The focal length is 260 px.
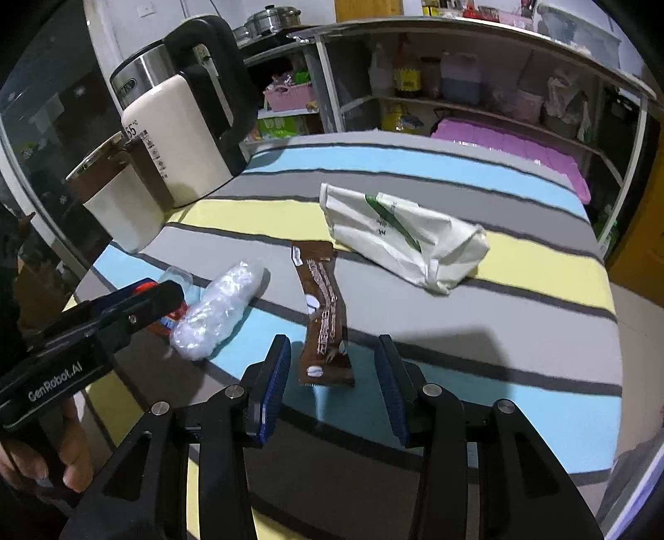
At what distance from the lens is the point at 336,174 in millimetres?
234

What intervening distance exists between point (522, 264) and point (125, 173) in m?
0.363

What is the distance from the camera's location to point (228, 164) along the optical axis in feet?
0.921

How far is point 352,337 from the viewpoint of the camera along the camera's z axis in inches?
5.20

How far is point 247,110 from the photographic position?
0.218 meters

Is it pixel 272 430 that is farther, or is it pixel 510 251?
pixel 510 251

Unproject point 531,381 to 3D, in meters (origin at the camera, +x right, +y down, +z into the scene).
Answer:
(0.102, 0.052, 0.091)

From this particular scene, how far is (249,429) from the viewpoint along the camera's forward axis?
6.4 cm

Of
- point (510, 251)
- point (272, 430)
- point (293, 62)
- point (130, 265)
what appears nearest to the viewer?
point (272, 430)

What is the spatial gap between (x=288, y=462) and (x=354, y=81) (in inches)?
43.16

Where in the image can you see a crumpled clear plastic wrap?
(220, 312)

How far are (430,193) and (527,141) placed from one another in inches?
33.37

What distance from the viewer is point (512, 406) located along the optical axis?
60mm

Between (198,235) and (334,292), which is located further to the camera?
(198,235)

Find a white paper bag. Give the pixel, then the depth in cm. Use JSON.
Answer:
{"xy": [399, 237], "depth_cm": 13.1}

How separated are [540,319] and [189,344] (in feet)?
0.662

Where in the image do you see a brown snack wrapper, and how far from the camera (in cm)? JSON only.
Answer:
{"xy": [326, 316], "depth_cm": 12.8}

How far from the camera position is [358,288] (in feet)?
0.491

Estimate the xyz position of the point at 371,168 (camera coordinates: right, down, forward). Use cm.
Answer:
(4.0, -10.7, 22.8)

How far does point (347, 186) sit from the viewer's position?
218 millimetres
